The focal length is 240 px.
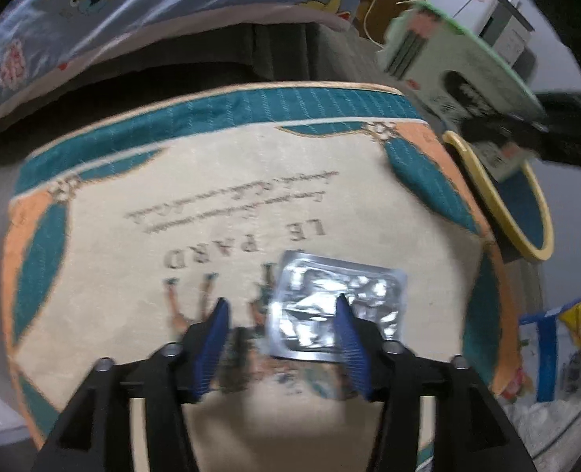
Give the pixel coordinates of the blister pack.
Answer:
[330,307]

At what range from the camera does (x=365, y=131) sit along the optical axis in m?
0.225

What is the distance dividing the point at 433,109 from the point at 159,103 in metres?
0.903

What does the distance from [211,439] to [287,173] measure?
0.660ft

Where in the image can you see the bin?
[520, 234]

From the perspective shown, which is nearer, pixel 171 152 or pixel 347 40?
pixel 171 152

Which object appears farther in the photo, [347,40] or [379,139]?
[347,40]

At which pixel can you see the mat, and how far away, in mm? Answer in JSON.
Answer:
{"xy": [212, 202], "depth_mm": 169}

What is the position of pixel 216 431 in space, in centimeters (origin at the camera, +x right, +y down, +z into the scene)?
(-4.5, 12.1, 11.0)

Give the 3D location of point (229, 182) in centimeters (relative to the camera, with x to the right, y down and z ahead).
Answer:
(-4.6, -4.1, 17.8)

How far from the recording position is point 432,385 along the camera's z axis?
6.1 centimetres

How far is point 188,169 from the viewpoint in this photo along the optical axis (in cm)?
17.6

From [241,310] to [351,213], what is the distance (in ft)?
0.355

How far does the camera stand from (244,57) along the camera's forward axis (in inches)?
13.91

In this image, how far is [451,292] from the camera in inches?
6.82

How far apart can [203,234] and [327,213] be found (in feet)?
0.301

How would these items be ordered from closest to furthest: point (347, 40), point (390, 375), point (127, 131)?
point (390, 375), point (127, 131), point (347, 40)

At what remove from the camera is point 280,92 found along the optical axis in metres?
0.224

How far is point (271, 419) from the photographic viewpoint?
11.9 cm

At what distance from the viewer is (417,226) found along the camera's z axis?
19.1 cm
